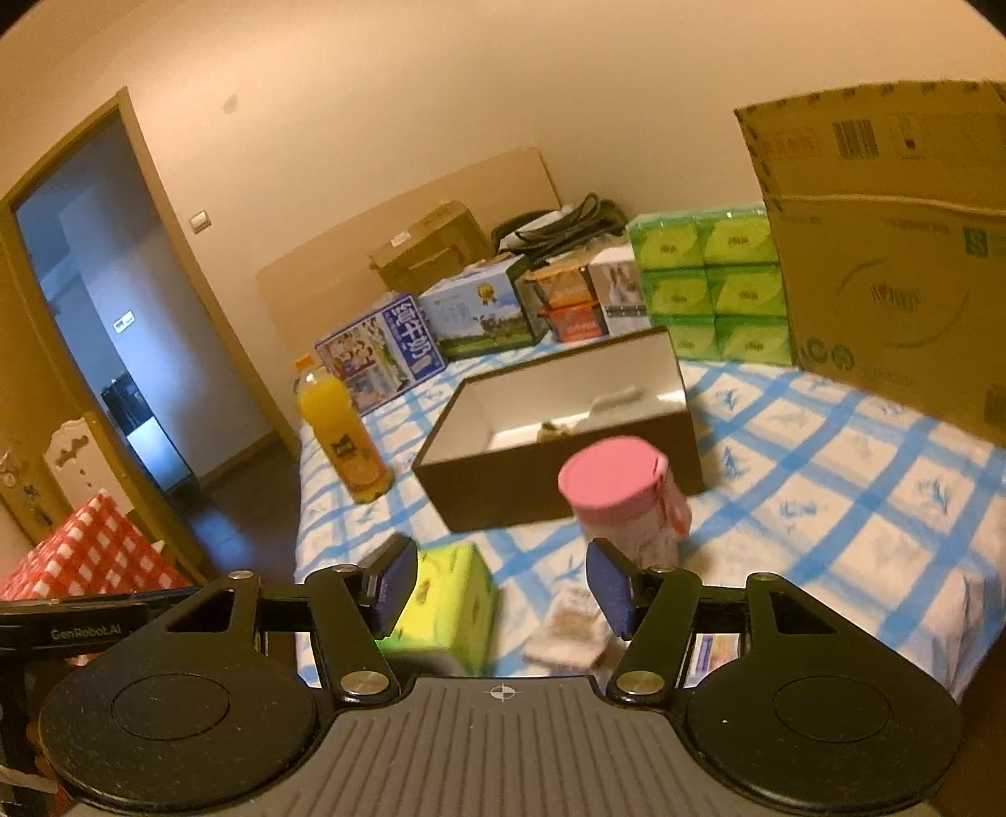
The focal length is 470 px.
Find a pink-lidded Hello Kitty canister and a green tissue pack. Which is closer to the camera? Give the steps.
Pink-lidded Hello Kitty canister: pixel (620, 489), depth ~ 37.6 cm
Green tissue pack: pixel (752, 288), depth ~ 62.1 cm
Compare the depths: 37.6 < 62.1
Answer: pink-lidded Hello Kitty canister
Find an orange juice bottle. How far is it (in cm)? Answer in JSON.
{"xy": [322, 398], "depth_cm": 72.8}
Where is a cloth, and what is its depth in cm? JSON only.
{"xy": [843, 492], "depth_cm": 40.8}
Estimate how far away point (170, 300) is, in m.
2.413
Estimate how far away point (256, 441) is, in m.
2.950
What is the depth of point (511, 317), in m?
1.109
